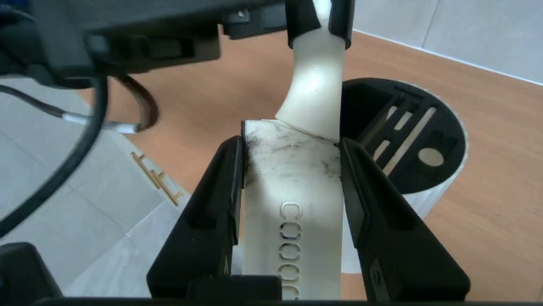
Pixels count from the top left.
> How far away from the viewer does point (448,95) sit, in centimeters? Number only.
52.1
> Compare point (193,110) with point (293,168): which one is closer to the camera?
point (293,168)
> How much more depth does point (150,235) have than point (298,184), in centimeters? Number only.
113.4
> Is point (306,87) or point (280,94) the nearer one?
point (306,87)
